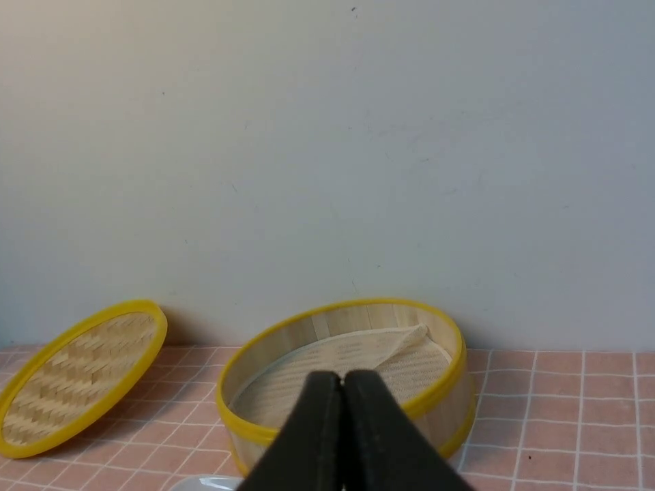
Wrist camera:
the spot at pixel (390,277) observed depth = 73.8 cm.
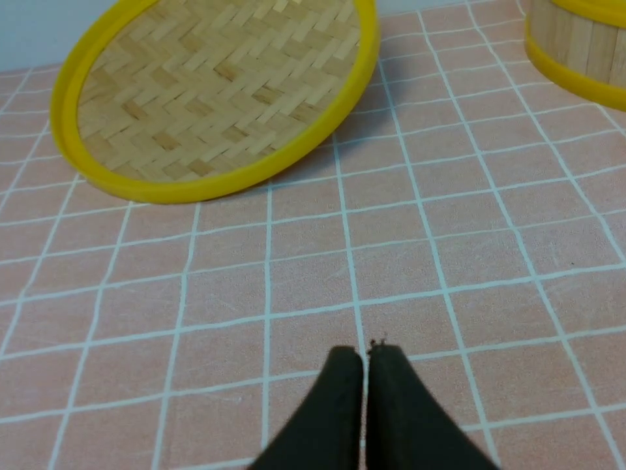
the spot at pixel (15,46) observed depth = 57.4 cm.
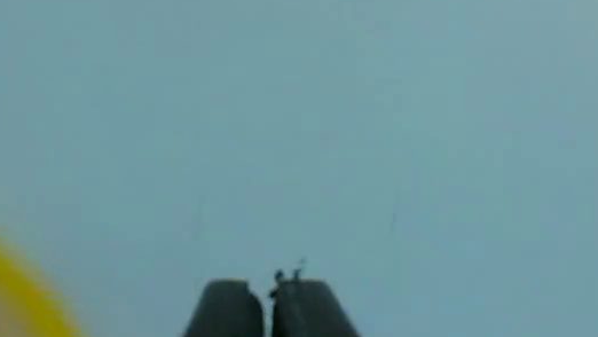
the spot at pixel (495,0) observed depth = 48.4 cm.
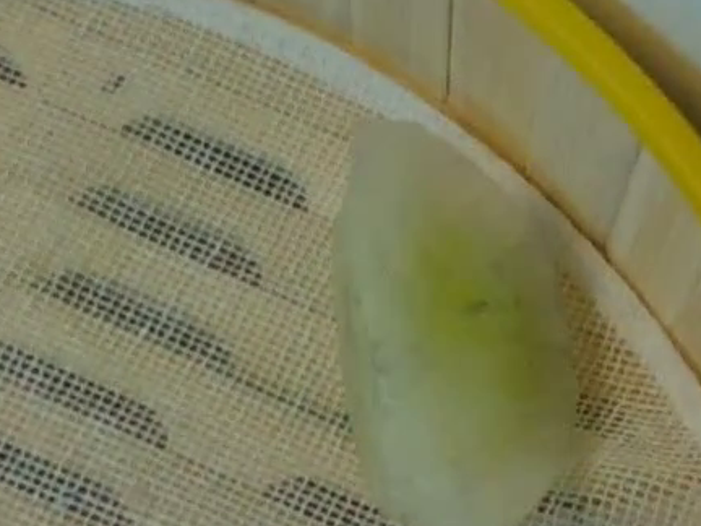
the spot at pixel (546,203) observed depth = 21.1 cm.
